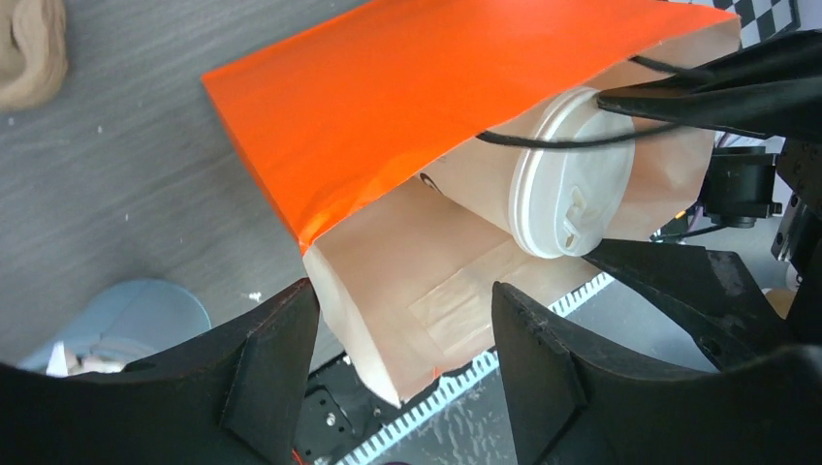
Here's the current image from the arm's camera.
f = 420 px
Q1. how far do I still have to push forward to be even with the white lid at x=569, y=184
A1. 62 mm.

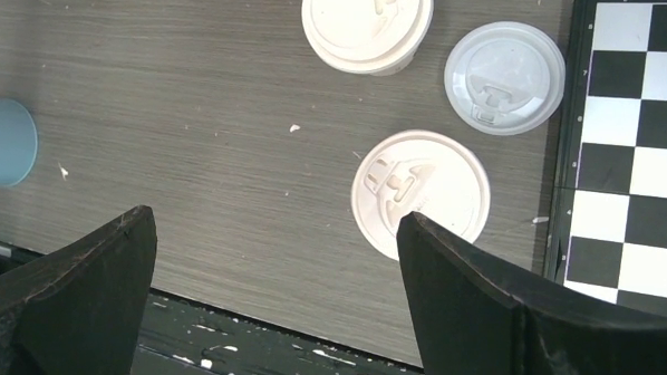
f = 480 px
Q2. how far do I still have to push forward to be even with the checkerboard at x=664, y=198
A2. 121 mm.

